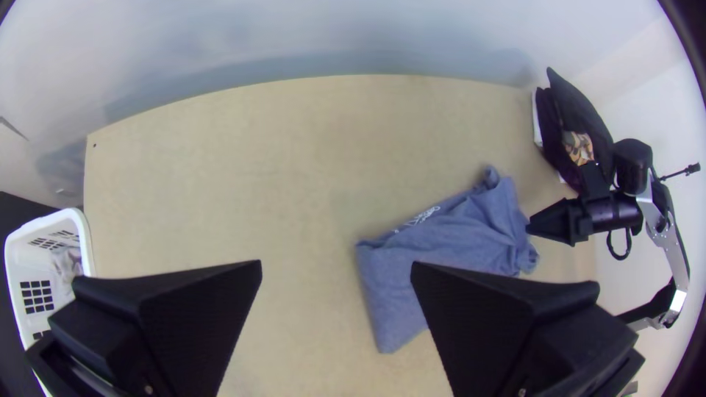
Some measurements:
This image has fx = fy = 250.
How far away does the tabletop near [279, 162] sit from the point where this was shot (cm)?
32.5cm
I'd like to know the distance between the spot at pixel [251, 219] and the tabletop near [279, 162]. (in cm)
8.2cm
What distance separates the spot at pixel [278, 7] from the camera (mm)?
316mm
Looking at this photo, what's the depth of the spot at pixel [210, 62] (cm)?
39.2cm
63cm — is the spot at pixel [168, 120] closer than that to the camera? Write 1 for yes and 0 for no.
1
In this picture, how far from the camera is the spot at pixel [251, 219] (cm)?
30.5cm
